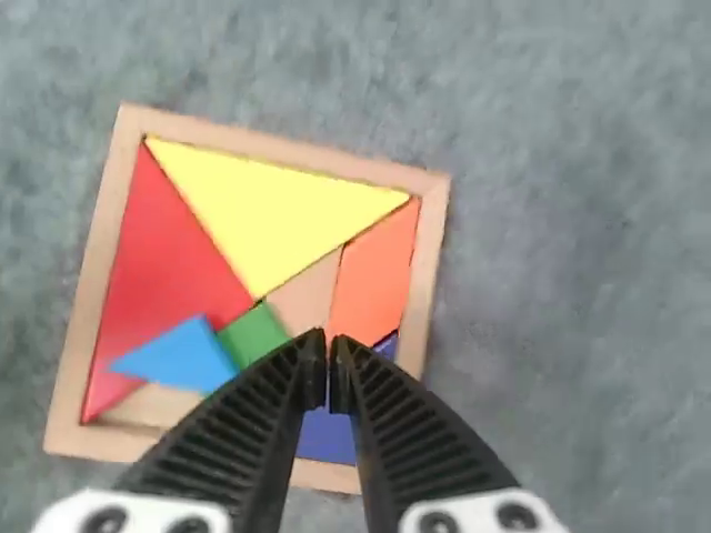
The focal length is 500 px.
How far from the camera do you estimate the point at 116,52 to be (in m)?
0.192

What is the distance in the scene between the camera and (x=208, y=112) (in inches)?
7.62

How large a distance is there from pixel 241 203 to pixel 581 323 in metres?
0.142

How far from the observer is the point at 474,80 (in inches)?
8.15

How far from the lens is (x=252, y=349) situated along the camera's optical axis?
7.09 inches

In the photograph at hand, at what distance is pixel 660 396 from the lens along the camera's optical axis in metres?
0.204

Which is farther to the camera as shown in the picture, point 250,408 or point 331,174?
point 331,174

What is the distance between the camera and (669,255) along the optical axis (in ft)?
0.690

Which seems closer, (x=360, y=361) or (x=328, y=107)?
(x=360, y=361)

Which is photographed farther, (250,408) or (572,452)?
(572,452)

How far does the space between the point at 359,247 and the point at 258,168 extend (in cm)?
4.7

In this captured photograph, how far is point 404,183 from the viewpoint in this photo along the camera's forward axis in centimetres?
19.1

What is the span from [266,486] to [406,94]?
0.530 ft

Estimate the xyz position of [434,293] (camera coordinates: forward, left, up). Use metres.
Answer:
(0.197, -0.033, -0.013)

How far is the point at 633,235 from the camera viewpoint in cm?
20.9

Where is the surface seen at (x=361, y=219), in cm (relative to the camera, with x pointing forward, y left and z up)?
(18.8, -0.4, 1.5)

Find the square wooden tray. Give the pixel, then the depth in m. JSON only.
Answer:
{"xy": [98, 278], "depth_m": 0.177}

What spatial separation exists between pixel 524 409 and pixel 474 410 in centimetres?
2.0
